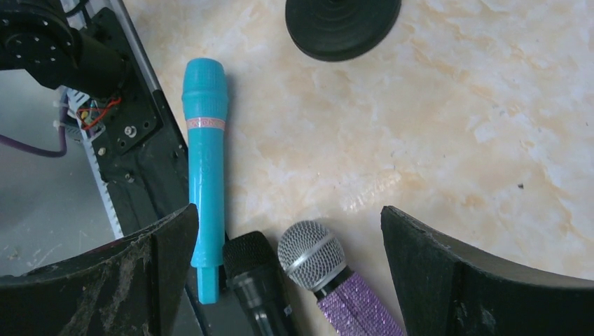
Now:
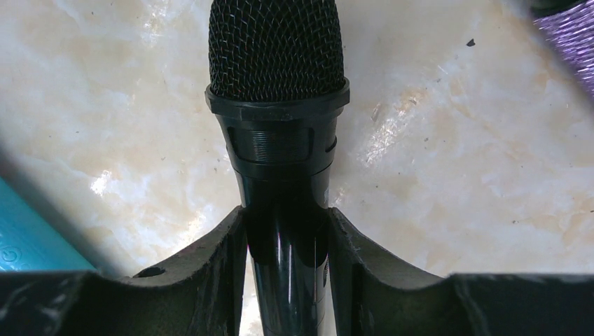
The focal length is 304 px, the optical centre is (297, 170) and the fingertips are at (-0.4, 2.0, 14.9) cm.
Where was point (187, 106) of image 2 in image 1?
[341, 146]
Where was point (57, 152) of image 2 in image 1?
[255, 136]
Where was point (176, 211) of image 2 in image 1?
[293, 200]
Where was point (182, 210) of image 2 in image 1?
[297, 202]
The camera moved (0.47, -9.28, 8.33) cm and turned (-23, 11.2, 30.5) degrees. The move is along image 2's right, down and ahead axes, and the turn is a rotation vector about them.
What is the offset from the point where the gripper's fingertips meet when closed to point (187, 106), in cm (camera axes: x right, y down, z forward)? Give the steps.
Match in image 1: (341, 146)
Lens distortion: small
Corrected for the turn = (341, 146) rotated by (23, -11.2, -30.5) degrees = (229, 12)
Shift in y = 12 - 106 = -94 px
Pixels from centre = 12 - 170 = -158 px
Depth = (focal length × move down - pixels from centre × move ahead) / shift = (304 × (-9.28) - (-158) × 8.33) / (-94) = (-2821.12 - (-1316.14)) / (-94) = -1504.98 / (-94) = 16.0 cm
Right of the camera = (x - centre x) × depth / focal length = (187 - 297) × 16.0 / 304 = -5.8 cm
Down from the camera = (y - centre y) × depth / focal length = (106 - 170) × 16.0 / 304 = -3.4 cm
Offset = (right, down, depth) - fingertips = (-5.8, -3.4, 16.0) - (-0.4, 2.0, 14.9) = (-5.4, -5.4, 1.1) cm
If I closed now, would that point be between the fingertips? no
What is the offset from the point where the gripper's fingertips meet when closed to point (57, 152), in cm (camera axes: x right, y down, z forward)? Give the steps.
Match in image 1: (255, 136)
Lens distortion: small
Corrected for the turn = (255, 136) rotated by (23, -11.2, -30.5) degrees = (135, 50)
Shift in y = 50 - 152 = -102 px
Pixels from centre = 50 - 170 = -120 px
Depth = (focal length × move down - pixels from centre × move ahead) / shift = (304 × (-9.28) - (-120) × 8.33) / (-102) = (-2821.12 - (-999.6)) / (-102) = -1821.52 / (-102) = 17.9 cm
Right of the camera ≈ -14.4 cm
Down from the camera ≈ -1.0 cm
Offset = (right, down, depth) - fingertips = (-14.4, -1.0, 17.9) - (-0.4, 2.0, 14.9) = (-14.0, -3.0, 3.0) cm
If I closed now, would that point be between the fingertips? no
